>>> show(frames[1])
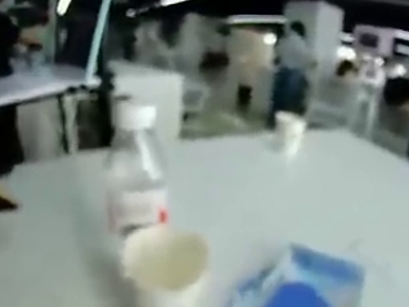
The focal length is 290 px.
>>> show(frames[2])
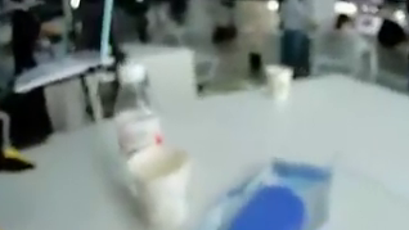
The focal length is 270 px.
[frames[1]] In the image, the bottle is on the left.
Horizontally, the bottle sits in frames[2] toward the left.
